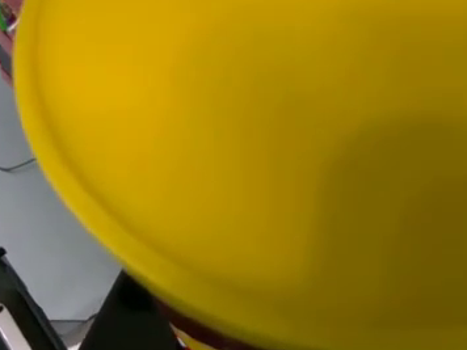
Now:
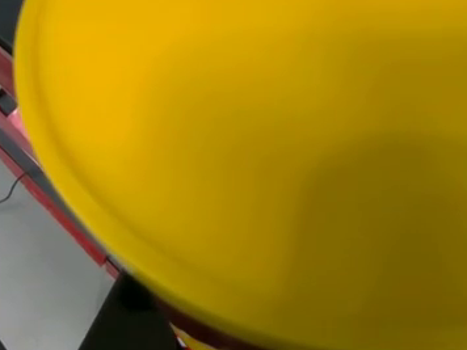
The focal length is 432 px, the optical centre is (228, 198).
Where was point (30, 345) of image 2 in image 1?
[64, 299]
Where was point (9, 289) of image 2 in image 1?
[44, 244]
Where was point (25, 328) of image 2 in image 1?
[59, 282]
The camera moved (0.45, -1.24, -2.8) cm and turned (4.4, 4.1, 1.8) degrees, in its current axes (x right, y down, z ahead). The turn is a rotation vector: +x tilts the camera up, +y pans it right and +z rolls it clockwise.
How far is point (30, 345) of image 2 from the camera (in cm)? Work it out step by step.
In image 1: (64, 299)
Lens distortion: small
With the camera's turn undone = (64, 299) rotated by (-4.4, -4.1, -1.8) degrees = (27, 344)
Shift in x = 27 − 30 = -3 px, too small to triangulate
Depth by eye ≈ 120.5 cm
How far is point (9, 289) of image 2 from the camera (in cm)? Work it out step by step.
In image 1: (44, 244)
Lens distortion: small
With the camera's turn undone = (44, 244) rotated by (-4.4, -4.1, -1.8) degrees = (6, 287)
Shift in x = 6 − 9 = -3 px, too small to triangulate
Depth by eye ≈ 129.4 cm
